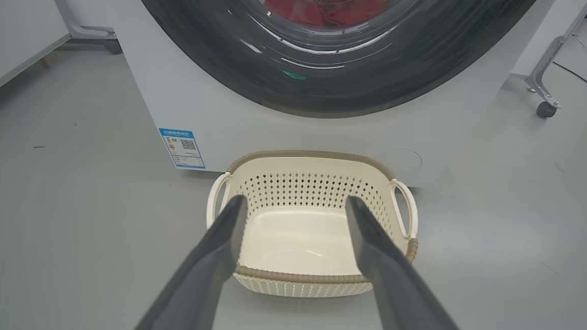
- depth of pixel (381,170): 40.6cm.
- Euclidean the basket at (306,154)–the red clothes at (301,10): 21.8cm.
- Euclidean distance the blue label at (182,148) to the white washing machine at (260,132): 17.5cm.
